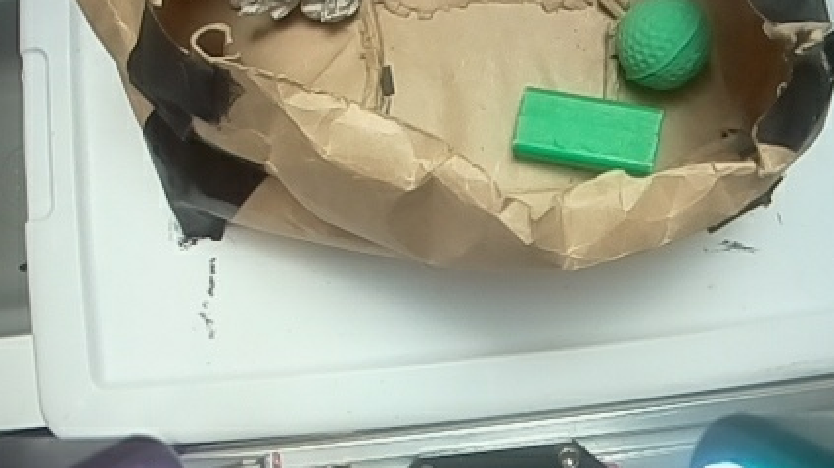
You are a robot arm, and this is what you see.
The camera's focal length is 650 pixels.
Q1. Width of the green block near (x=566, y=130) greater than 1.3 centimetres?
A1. Yes.

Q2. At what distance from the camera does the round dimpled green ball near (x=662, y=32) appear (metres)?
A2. 0.27 metres.

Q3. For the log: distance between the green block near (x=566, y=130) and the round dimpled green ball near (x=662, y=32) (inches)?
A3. 2 inches.

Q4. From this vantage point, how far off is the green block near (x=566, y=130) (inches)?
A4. 11 inches.

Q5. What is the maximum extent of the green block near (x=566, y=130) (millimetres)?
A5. 62 millimetres.

